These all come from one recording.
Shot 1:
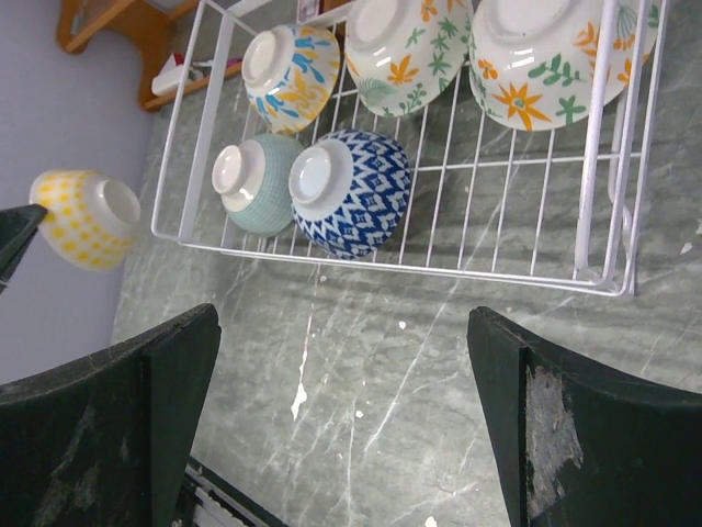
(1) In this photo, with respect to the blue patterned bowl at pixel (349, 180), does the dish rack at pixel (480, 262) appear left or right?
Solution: right
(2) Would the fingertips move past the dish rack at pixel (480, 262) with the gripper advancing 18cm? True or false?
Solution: true
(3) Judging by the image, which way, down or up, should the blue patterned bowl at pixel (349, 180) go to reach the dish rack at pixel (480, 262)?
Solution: down
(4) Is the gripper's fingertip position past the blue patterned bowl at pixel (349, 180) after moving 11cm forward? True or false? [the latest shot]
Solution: false
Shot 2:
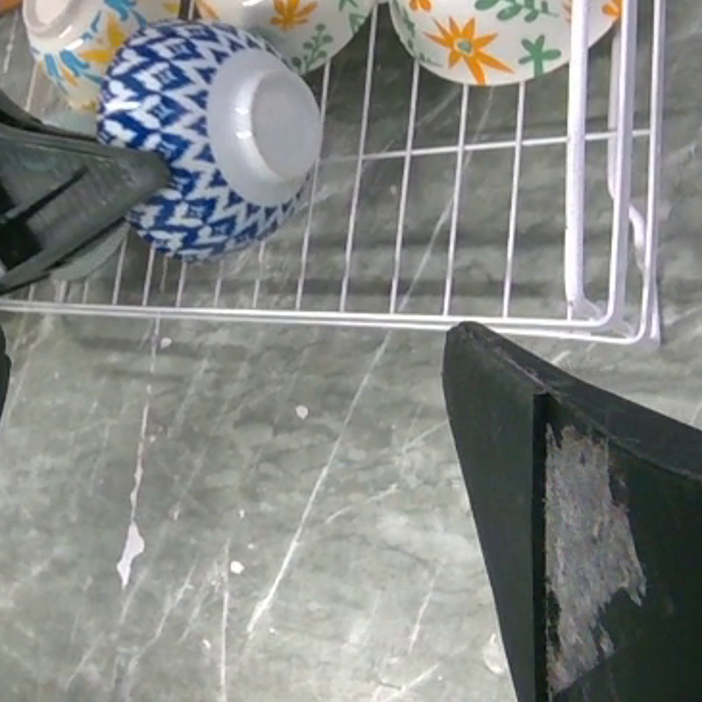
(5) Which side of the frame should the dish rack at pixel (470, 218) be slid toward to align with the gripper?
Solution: left
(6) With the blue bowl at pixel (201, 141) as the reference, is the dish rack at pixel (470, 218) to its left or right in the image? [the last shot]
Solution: right
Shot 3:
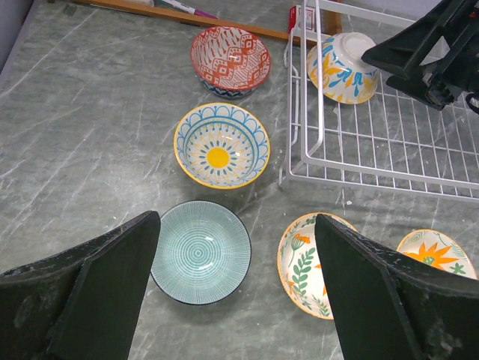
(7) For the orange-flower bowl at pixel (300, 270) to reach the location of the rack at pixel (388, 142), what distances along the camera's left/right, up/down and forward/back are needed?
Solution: right by 17.2cm, up by 18.1cm and forward by 11.1cm
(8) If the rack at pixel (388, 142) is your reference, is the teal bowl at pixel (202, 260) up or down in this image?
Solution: down
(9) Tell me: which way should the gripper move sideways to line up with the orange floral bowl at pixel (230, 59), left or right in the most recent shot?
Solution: left
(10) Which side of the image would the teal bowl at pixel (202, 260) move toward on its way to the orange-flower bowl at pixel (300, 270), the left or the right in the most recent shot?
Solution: right
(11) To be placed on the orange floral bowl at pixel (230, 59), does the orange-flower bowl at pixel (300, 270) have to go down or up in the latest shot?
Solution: up
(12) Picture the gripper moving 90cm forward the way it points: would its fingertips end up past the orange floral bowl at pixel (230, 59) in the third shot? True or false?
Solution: true
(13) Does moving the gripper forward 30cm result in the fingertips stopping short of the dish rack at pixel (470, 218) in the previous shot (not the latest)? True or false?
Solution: false
